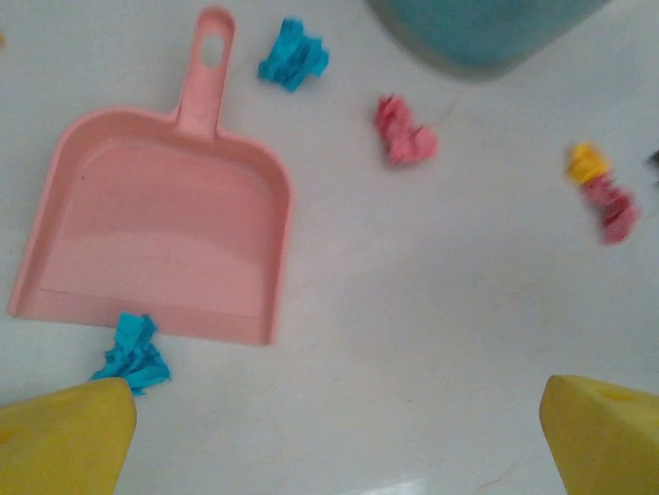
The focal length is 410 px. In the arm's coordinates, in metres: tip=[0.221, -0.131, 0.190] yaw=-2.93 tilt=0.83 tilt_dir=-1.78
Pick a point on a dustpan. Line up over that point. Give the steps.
Dustpan: pixel (154, 237)
Where the gripper would land: (221, 379)
Offset right in the picture ≈ -0.047 m
Offset up in the picture ≈ 0.085 m
Picture right, in the arm's axes = (cos(yaw), sin(yaw)) = (cos(-2.93), sin(-2.93)) = (-0.978, -0.210)
Picture up, in the arm's axes = (-sin(yaw), cos(yaw)) = (0.210, -0.978)
Move = offset right × picture right + offset up × picture up = -0.047 × (-0.978, -0.210) + 0.085 × (0.210, -0.978) = (0.064, -0.073) m
New position = tip + move = (0.221, -0.131) + (0.064, -0.073) = (0.285, -0.204) m
Length of the move = √(0.064² + (-0.073)²) = 0.097 m
Already lined up (within 0.02 m)? 0.097 ≥ 0.02, so no
